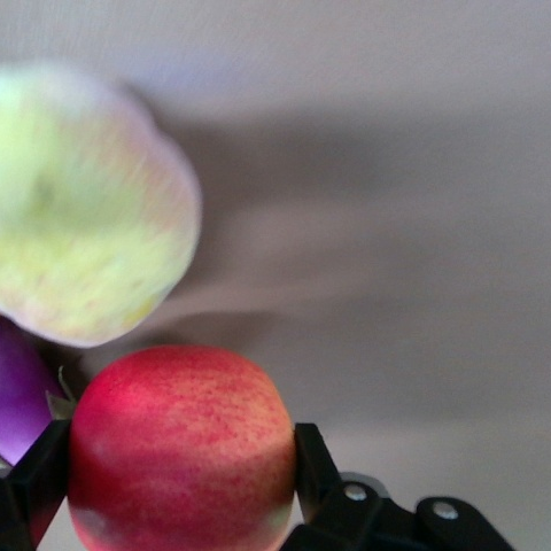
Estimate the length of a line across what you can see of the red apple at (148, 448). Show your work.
Actual size ≈ 6.8 cm
Endpoints: (70, 448), (294, 448)
Apparent size = 294 - 70 = 224 px
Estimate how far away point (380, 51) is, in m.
0.151
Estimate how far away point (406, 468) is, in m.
0.227
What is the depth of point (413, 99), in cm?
15.7
